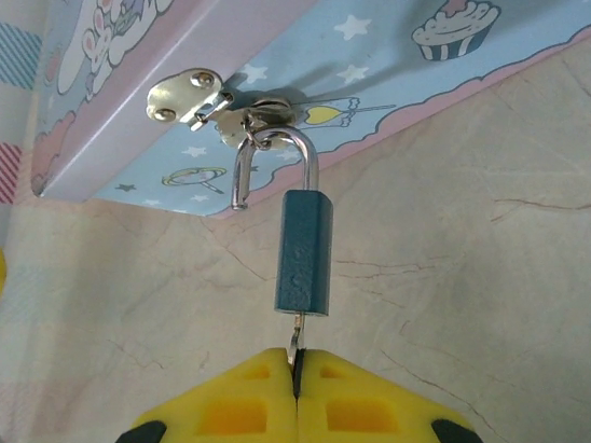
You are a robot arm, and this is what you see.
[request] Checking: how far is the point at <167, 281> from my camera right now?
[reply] It's roughly 8.7 inches from the lens.
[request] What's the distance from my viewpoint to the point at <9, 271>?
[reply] Somewhere near 20.7 inches.
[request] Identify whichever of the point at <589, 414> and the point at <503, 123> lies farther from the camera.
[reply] I'd go with the point at <503, 123>.
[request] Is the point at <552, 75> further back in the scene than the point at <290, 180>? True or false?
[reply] false
